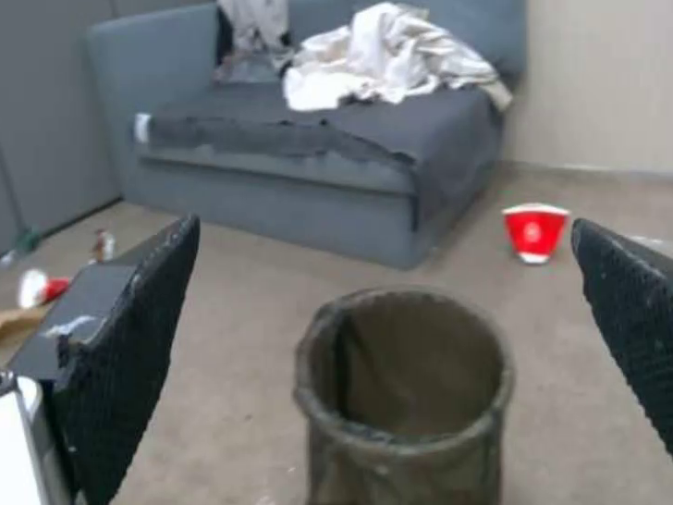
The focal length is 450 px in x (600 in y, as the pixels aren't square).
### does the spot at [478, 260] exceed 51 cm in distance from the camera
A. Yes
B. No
A

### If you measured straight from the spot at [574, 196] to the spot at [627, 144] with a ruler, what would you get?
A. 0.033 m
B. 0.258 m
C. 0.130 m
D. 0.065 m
B

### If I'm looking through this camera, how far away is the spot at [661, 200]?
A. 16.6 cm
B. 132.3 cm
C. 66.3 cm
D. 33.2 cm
B

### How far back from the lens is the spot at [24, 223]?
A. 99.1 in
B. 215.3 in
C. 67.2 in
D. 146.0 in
C

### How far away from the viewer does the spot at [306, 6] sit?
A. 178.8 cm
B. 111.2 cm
A

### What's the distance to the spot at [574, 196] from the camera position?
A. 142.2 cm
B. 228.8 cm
A

